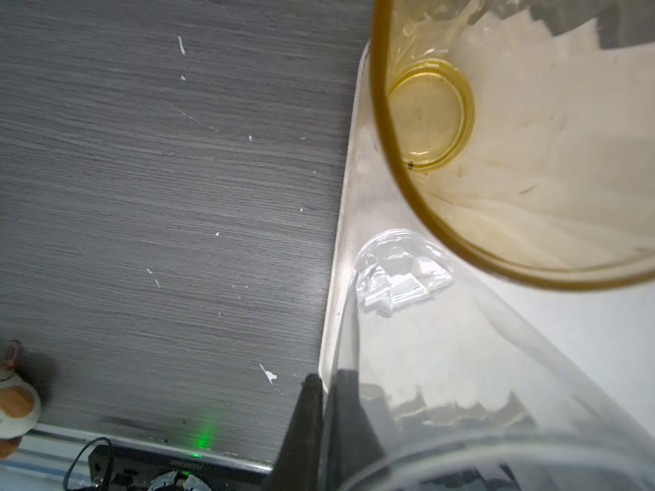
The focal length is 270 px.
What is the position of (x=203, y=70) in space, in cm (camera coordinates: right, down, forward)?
(-8.0, -10.6, 17.4)

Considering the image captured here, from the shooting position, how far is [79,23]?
17.0 centimetres

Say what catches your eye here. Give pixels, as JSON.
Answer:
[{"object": "colourless glass", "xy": [456, 361]}]

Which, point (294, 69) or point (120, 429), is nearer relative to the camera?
point (294, 69)

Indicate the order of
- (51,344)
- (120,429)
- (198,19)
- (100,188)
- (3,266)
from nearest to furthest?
(198,19) < (100,188) < (3,266) < (51,344) < (120,429)

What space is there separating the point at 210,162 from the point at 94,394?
247mm

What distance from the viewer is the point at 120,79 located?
179 mm

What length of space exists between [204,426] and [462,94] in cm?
33.7

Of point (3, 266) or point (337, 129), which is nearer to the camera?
point (337, 129)

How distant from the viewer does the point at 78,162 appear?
198 mm

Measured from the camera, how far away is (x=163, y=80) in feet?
0.582

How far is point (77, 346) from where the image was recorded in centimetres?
25.1

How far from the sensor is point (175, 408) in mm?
265

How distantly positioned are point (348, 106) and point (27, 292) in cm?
30.5

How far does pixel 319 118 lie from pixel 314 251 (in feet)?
0.287

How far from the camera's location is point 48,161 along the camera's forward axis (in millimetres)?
199

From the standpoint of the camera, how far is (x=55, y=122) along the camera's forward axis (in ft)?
0.625

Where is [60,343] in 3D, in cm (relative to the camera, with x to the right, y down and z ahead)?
(-24.2, 8.3, 25.1)
